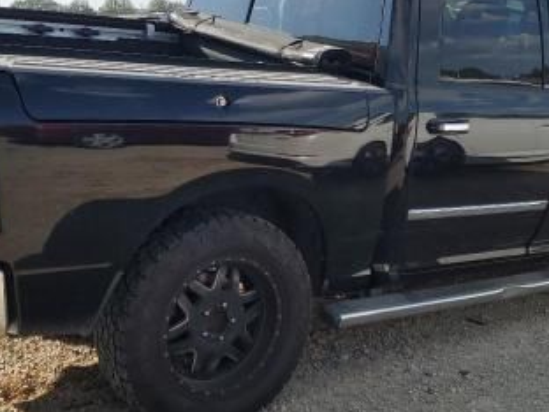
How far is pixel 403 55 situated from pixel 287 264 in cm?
108

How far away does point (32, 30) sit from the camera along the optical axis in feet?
14.3

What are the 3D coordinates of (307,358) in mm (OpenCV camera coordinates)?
(158, 736, 4117)

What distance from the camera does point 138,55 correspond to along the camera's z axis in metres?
4.09

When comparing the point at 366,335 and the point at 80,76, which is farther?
the point at 366,335

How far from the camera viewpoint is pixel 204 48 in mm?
4500

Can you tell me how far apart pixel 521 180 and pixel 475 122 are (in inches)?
18.3

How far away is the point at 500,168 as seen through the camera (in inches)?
158

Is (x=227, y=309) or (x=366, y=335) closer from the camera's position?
(x=227, y=309)

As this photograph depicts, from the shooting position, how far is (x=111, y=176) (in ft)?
9.50

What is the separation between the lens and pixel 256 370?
344 cm

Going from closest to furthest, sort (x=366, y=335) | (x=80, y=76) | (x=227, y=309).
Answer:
(x=80, y=76) → (x=227, y=309) → (x=366, y=335)

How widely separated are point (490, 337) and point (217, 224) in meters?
1.91

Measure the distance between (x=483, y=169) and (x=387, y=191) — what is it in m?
0.57

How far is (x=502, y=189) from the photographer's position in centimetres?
406

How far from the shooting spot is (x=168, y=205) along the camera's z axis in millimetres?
3072

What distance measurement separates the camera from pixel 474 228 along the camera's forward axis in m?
4.03

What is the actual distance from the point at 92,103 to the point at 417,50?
159 centimetres

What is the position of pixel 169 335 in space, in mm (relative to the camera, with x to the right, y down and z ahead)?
(-394, 487, 3220)

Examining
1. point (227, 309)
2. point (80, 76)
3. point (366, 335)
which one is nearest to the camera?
point (80, 76)

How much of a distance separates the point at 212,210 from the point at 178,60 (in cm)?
112

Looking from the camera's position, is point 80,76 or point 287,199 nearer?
point 80,76

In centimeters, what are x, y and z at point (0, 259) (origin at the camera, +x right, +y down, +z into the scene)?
(-89, 17, 278)
